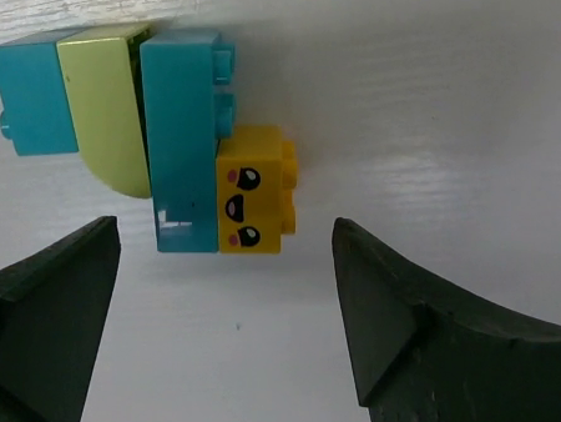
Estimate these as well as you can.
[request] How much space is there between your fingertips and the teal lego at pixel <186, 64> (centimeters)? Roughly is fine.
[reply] 5
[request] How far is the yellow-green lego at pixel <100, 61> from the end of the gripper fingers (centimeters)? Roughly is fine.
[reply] 6
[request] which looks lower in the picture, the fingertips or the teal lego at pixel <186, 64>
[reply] the fingertips
